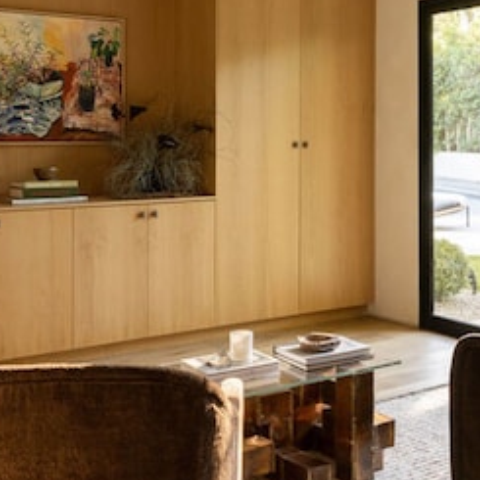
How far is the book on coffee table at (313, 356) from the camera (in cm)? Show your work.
Edge pixels: (278, 360), (368, 345)
Physical size ~ 32.0 cm
Size in pixels = sqrt((368 - 278)**2 + (360 - 345)**2) = 91 px
Focal length ~ 820 px
Distance from the camera = focal length * physical size / size in pixels = 820 * 32.0 / 91 = 288.4 cm
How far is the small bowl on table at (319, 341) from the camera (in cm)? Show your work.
Edge pixels: (297, 339), (341, 342)
Physical size ~ 15.4 cm
Size in pixels = sqrt((341 - 297)**2 + (342 - 339)**2) = 44 px
Distance from the camera = focal length * physical size / size in pixels = 820 * 15.4 / 44 = 287.0 cm
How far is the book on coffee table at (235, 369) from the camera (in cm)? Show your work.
Edge pixels: (186, 366), (279, 361)
Physical size ~ 31.0 cm
Size in pixels = sqrt((279 - 186)**2 + (366 - 361)**2) = 93 px
Distance from the camera = focal length * physical size / size in pixels = 820 * 31.0 / 93 = 273.3 cm
